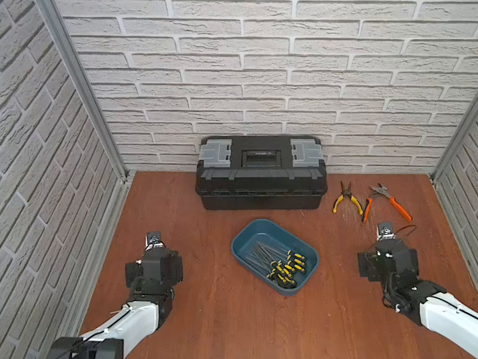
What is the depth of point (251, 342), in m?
0.857
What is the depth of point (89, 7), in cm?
83.3
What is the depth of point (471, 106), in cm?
102.7
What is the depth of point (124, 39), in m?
0.889
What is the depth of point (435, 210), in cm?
114.5
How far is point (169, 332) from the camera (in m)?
0.867
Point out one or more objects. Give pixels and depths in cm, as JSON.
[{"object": "black plastic toolbox", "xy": [233, 173], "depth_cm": 99.4}, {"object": "yellow handled pliers", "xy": [347, 193], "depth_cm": 118.0}]
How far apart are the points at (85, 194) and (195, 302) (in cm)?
48.3
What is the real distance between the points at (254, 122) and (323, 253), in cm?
48.3
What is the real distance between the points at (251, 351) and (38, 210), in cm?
63.1
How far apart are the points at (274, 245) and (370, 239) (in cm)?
31.0
